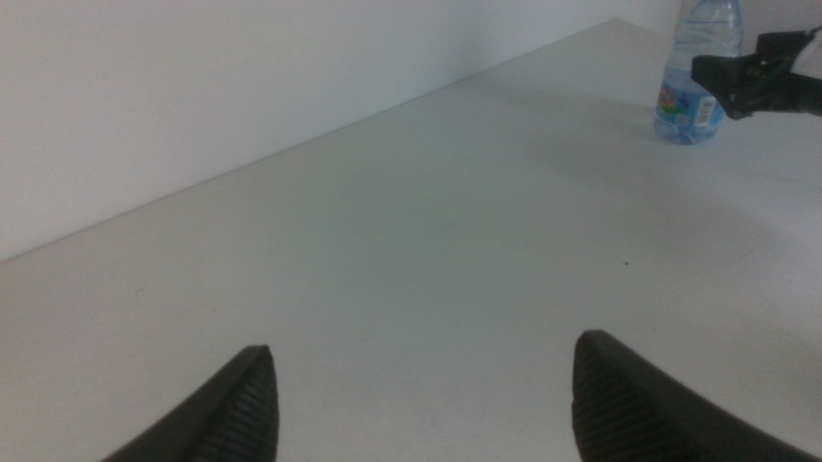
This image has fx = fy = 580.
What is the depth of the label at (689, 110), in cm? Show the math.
Real size: about 3.4 cm
Opposite edges: (686, 126), (694, 92)
Size in pixels = sqrt((694 - 686)^2 + (126 - 92)^2) = 35 px
Distance from the camera = focal length * real size / size in pixels = 580 * 3.4 / 35 = 56.3 cm
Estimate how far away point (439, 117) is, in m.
0.692
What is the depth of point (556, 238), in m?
0.514
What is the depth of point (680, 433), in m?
0.079
